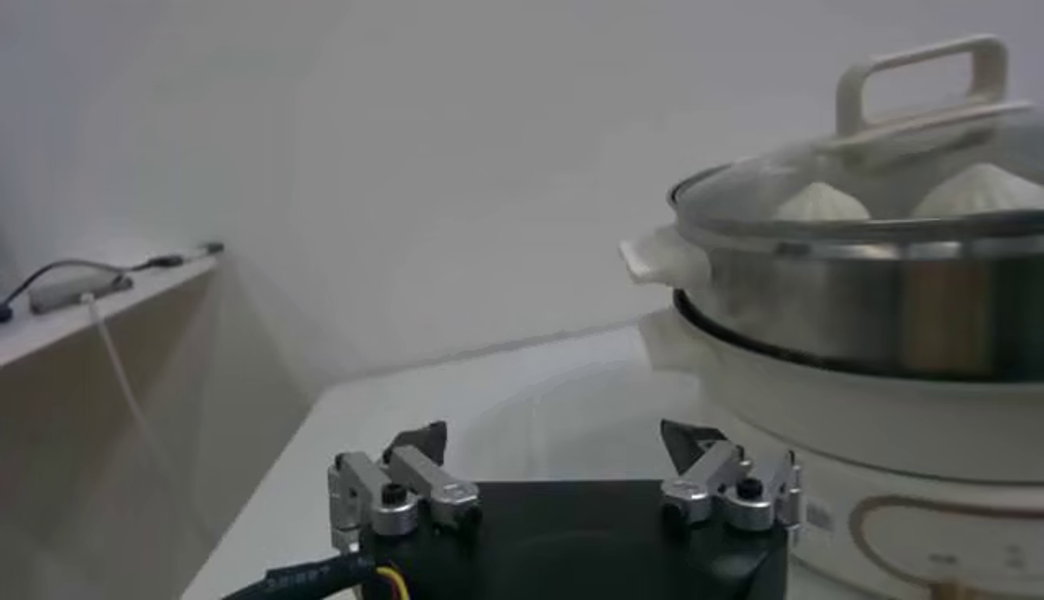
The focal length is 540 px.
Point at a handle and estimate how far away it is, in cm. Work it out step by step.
Position in the image: (984, 103)
Edge pixels: (911, 50), (928, 125)
Size in pixels = sqrt((928 - 911)**2 + (125 - 50)**2) = 77 px
Actual size ~ 4.3 cm
Depth = focal length * actual size / size in pixels = 540 * 4.3 / 77 = 30.2 cm
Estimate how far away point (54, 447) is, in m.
0.783
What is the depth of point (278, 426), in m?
0.778
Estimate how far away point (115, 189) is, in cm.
67.8
